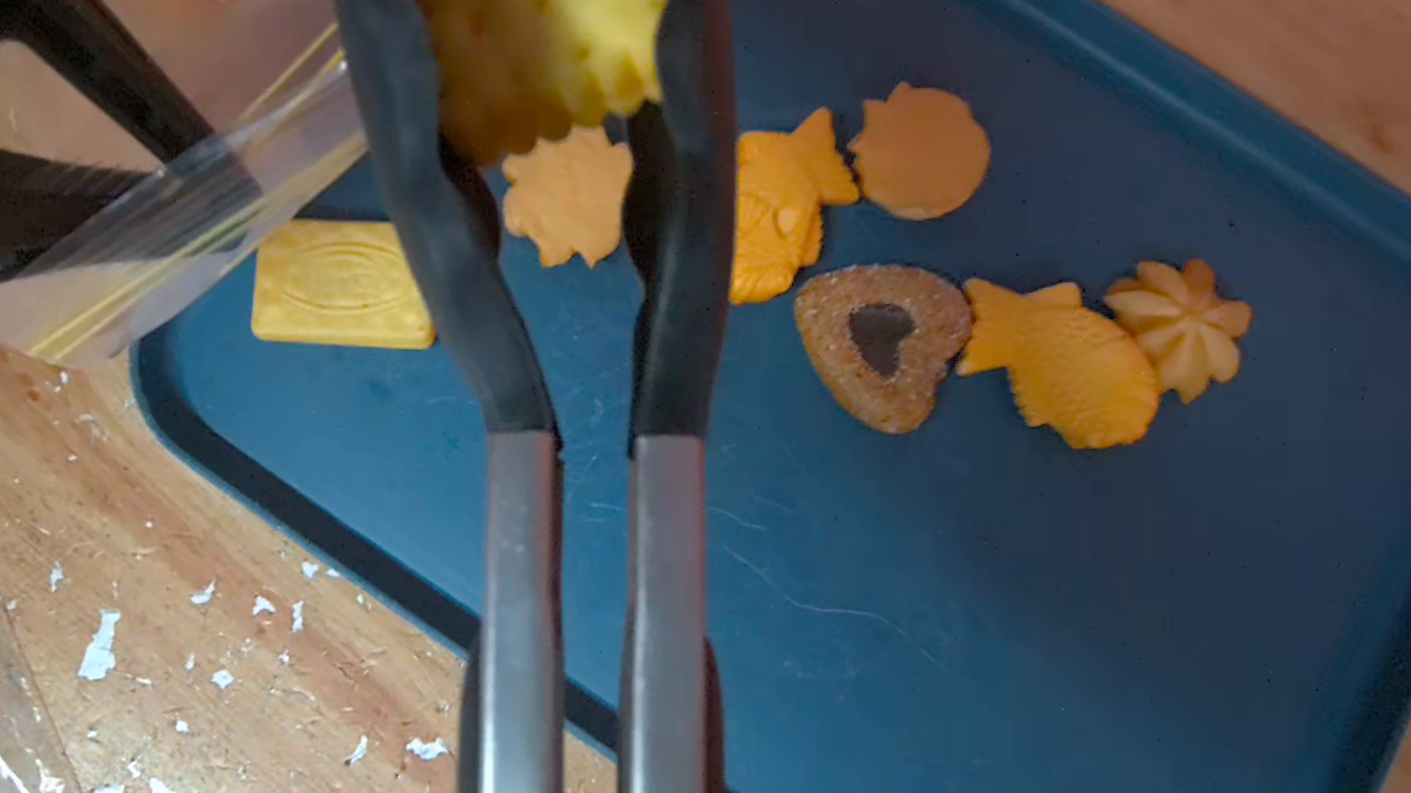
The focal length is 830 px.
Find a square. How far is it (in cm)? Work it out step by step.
Location: (341, 300)
Endpoints: (342, 345), (348, 222)
Apparent size = sqrt((348 - 342)^2 + (345 - 222)^2) = 123 px
Real size: about 3.5 cm
Distance = focal length * real size / apparent size = 830 * 3.5 / 123 = 23.6 cm
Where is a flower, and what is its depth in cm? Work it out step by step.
Location: (1181, 325)
Endpoints: (1145, 262), (1229, 379)
Apparent size = sqrt((1229 - 1145)^2 + (379 - 262)^2) = 144 px
Real size: about 4.3 cm
Distance = focal length * real size / apparent size = 830 * 4.3 / 144 = 24.8 cm
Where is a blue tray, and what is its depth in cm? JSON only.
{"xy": [1033, 689], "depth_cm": 25.4}
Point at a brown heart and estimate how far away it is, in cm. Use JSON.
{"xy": [879, 344], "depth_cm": 25.3}
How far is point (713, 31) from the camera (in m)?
0.085
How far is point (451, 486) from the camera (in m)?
0.255
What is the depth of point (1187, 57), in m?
0.272
